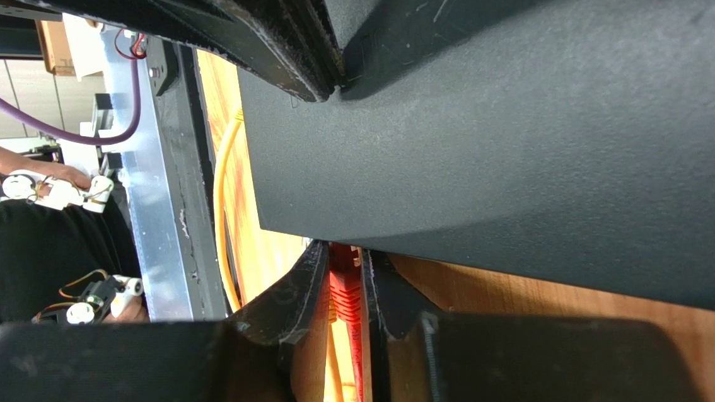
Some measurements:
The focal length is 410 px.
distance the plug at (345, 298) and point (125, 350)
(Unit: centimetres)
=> About 12.1 centimeters
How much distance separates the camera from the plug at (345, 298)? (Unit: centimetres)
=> About 15.0 centimeters
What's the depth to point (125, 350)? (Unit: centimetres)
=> About 3.2 centimeters
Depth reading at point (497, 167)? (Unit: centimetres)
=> About 7.6 centimeters
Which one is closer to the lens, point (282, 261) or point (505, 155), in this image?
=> Point (505, 155)
